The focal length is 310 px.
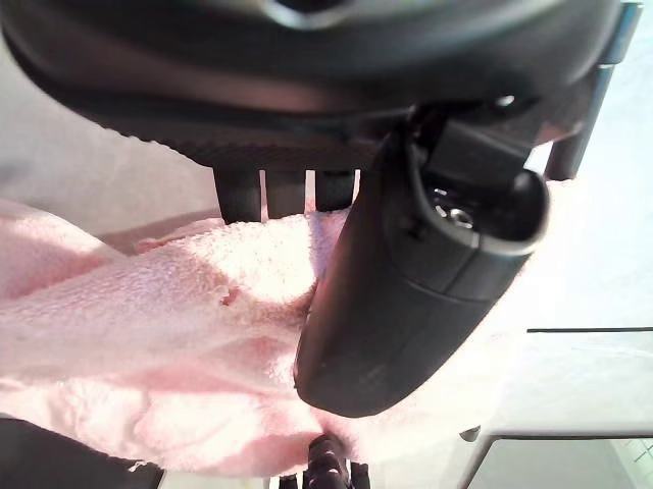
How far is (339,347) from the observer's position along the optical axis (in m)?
0.088

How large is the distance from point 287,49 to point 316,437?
187 millimetres

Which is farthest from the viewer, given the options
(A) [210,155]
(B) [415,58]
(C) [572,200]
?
(C) [572,200]

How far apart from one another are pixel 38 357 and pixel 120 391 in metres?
0.044

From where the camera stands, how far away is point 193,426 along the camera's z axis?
173 millimetres

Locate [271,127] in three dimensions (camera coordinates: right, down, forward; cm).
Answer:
(-1.1, -2.4, 5.9)

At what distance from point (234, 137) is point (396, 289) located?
0.047m

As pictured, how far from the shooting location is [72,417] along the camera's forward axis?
0.168 m

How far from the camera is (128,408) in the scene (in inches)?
6.69

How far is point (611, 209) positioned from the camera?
19.8 centimetres

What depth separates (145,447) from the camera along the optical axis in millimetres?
176

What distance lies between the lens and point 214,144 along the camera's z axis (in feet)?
0.225

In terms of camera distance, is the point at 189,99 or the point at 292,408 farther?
the point at 292,408

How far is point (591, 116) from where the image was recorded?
0.109m

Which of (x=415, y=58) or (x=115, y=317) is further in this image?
(x=115, y=317)

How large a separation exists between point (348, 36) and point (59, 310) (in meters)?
0.141

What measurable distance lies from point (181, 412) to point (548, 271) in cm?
20.0

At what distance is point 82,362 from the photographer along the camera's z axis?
13.7 centimetres

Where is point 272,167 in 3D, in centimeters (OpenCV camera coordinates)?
(-1.5, -2.4, 8.4)

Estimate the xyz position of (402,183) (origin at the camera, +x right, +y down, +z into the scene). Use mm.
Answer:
(14, -13, 57)

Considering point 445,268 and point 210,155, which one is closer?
point 445,268

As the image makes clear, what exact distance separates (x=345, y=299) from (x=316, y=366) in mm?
32

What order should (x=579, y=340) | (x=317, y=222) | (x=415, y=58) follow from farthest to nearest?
(x=579, y=340) > (x=317, y=222) > (x=415, y=58)
